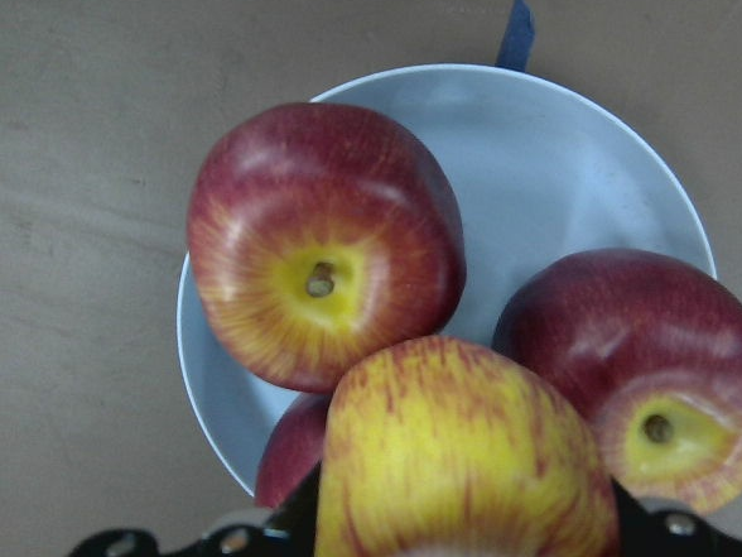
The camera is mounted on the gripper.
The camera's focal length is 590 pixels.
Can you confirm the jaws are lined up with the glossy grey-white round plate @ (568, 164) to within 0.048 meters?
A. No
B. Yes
A
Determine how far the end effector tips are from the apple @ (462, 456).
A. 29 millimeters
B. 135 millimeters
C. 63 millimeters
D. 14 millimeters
C
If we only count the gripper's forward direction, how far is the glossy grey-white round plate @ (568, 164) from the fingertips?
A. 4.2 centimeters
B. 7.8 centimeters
A
